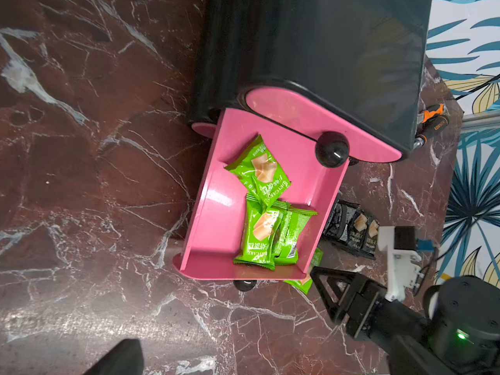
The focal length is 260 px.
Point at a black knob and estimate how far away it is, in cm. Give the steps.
Location: (332, 145)
Endpoints: (315, 149), (349, 149)
Span in the image = 349 - 315 = 34 px
Physical span ~ 2.9 cm
Depth = focal length * physical span / span in the image = 260 * 2.9 / 34 = 22.2 cm
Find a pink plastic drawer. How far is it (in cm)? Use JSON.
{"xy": [215, 229], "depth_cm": 30.1}
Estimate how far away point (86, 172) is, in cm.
25.8
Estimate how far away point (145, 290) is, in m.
0.294
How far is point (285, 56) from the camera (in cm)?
17.5
